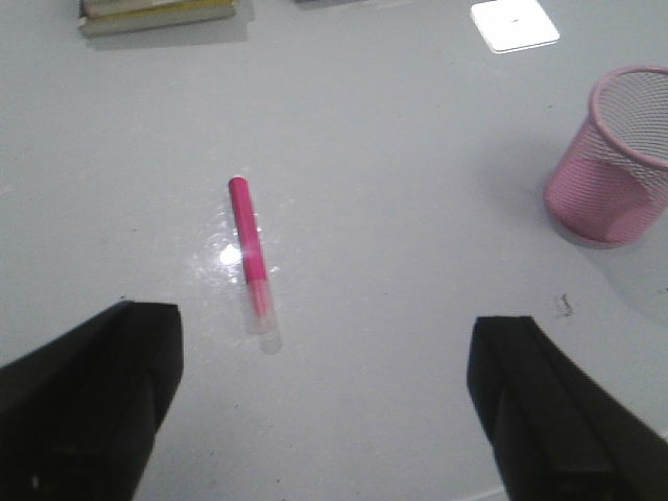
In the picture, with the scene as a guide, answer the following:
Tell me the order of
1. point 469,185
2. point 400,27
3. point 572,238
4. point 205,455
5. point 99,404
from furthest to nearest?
point 400,27 → point 469,185 → point 572,238 → point 205,455 → point 99,404

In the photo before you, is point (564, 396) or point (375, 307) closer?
point (564, 396)

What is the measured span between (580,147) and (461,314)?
13.8 centimetres

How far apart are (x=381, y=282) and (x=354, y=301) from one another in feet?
0.081

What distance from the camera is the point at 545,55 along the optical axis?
49.0cm

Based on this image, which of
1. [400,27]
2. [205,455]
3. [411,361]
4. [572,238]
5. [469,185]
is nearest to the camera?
[205,455]

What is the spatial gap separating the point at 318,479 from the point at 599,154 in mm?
266

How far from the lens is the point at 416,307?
14.16 inches

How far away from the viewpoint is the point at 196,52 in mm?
496

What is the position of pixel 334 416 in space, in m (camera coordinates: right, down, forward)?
(0.000, 0.119, 0.322)

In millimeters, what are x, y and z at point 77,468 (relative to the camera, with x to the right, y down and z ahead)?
(-35, 33, 70)

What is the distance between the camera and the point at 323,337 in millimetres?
348

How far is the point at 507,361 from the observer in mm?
92

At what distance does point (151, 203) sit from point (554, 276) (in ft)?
1.017

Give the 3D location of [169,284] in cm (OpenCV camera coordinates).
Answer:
(-11.9, 4.1, 36.9)

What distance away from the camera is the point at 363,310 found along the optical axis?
35.8 cm

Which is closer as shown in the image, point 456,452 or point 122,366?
point 122,366

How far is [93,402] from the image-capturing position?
0.259 feet

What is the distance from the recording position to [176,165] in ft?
1.397

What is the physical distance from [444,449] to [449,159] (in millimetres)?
225

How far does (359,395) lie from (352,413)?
1.2 centimetres

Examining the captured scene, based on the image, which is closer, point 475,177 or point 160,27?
point 475,177

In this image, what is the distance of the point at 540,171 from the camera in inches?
16.52
